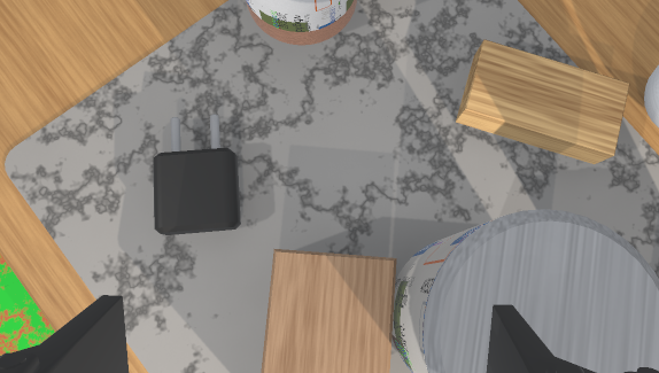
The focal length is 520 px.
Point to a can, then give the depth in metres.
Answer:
(551,288), 0.143 metres

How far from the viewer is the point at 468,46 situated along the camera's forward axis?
27.3 centimetres

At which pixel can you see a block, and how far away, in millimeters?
(326, 352), 205 millimeters

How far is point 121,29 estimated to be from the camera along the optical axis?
0.278m

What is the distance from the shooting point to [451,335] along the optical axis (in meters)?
0.141

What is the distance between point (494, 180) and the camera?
26.0 cm

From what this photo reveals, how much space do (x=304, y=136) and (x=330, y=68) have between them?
0.128 ft

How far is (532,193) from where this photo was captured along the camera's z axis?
0.848ft

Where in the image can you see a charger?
(195, 186)

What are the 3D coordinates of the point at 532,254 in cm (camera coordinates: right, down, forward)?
(5.8, 1.9, 14.5)

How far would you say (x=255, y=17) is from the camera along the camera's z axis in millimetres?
268

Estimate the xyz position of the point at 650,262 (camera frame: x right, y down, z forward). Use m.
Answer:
(0.161, 0.038, 0.251)

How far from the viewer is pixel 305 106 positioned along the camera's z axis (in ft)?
0.881

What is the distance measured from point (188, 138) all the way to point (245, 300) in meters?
0.086

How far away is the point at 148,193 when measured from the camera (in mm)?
262
